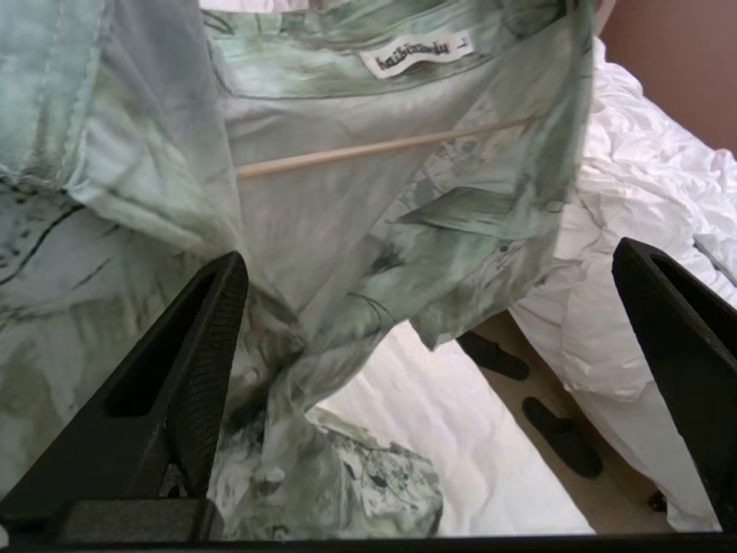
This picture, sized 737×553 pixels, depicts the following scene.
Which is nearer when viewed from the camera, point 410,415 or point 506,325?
point 410,415

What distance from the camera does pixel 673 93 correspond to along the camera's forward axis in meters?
2.03

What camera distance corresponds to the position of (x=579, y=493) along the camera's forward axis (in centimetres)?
133.1

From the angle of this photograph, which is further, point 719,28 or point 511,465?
point 719,28

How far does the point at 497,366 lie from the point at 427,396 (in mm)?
887

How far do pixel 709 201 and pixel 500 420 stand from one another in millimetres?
886

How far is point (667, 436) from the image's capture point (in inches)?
39.30

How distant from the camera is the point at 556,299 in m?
1.14

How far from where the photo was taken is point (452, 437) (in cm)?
66.3

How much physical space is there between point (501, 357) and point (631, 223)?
637mm

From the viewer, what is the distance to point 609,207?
1039mm

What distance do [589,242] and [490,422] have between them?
564 millimetres

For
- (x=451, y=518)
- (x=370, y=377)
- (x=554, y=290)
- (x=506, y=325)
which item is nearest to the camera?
(x=451, y=518)

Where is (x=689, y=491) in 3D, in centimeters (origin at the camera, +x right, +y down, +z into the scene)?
(66.5, 44.5, 99.7)

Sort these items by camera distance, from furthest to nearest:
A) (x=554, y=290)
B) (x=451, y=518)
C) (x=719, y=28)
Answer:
(x=719, y=28)
(x=554, y=290)
(x=451, y=518)

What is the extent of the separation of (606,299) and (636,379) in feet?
0.57

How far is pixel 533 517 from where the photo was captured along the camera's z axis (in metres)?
0.63

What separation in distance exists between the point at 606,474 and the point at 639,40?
1689mm

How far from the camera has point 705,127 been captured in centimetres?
202.5

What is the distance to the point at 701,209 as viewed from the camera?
1150mm

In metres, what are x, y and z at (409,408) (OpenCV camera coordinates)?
(0.055, 0.176, 0.664)

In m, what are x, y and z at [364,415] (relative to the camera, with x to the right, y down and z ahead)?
(-0.006, 0.178, 0.637)
